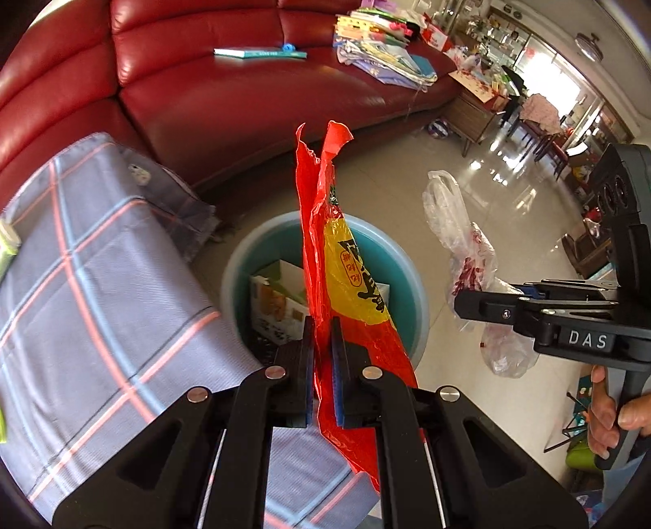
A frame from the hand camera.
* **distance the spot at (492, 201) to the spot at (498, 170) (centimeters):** 63
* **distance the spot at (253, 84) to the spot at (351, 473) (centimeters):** 72
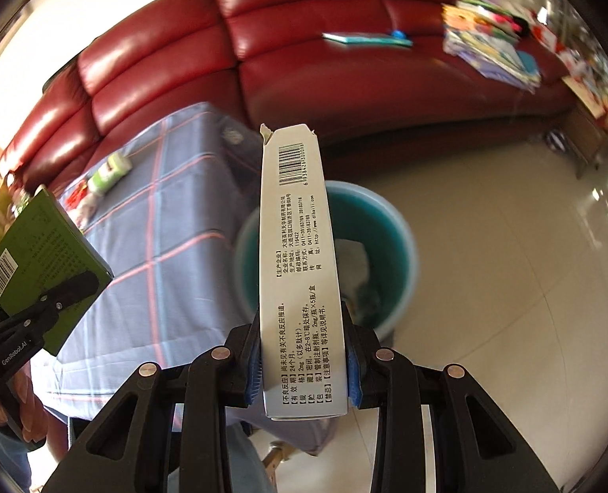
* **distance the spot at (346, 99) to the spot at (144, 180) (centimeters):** 47
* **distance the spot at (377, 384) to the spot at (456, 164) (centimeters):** 105
